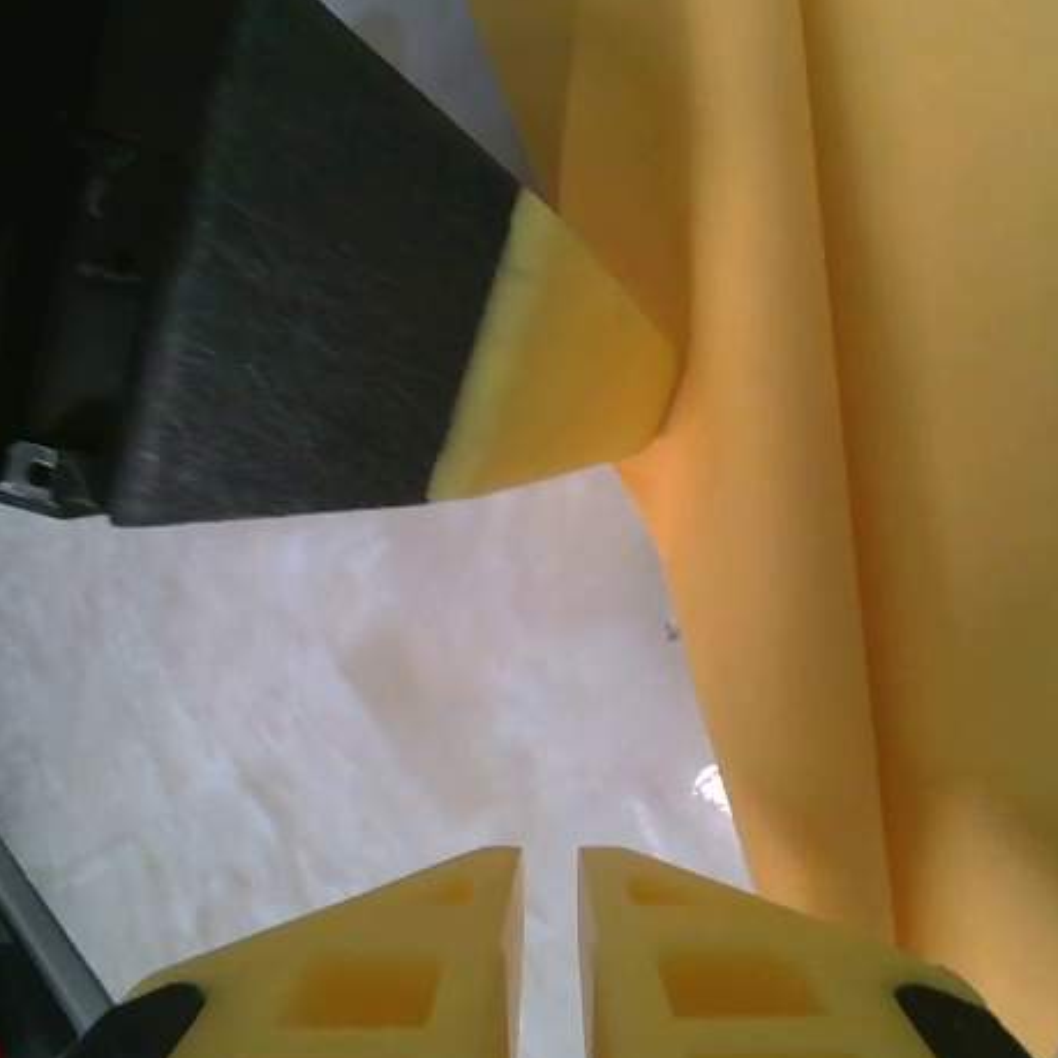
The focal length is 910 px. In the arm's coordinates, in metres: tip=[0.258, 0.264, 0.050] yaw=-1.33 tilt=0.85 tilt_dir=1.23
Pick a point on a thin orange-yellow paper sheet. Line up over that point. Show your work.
Thin orange-yellow paper sheet: at (950, 234)
Going straight down, the gripper lands at: (740, 809)
Error right in the picture ≈ 0.025 m
Error up in the picture ≈ 0.070 m
Picture right, in the arm's axes = (cos(yaw), sin(yaw)) = (cos(-1.33), sin(-1.33)) = (0.238, -0.971)
Picture up, in the arm's axes = (-sin(yaw), cos(yaw)) = (0.971, 0.238)
Move = error right × picture right + error up × picture up = 0.025 × (0.238, -0.971) + 0.070 × (0.971, 0.238) = (0.074, -0.008) m
Goal = tip + move = (0.258, 0.264) + (0.074, -0.008) = (0.332, 0.256) m
Distance to move = √(0.074² + (-0.008)²) = 0.074 m
Already lined up (within 0.02 m)? 0.074 ≥ 0.02, so no
